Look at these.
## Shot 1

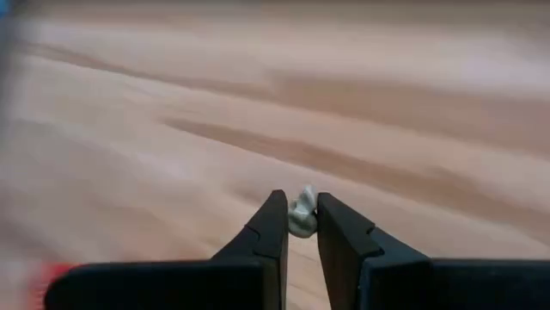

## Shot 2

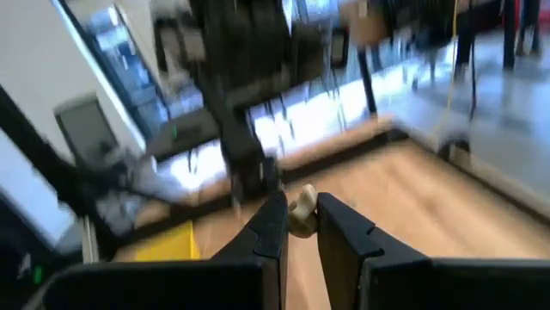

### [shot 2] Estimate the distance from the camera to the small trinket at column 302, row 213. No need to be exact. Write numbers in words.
Four inches

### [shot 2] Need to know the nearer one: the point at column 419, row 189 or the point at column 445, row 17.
The point at column 419, row 189

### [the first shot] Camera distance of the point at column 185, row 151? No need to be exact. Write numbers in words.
Eleven inches

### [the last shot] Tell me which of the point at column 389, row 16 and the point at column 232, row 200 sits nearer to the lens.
The point at column 232, row 200

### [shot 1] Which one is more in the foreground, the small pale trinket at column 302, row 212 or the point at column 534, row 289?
The point at column 534, row 289

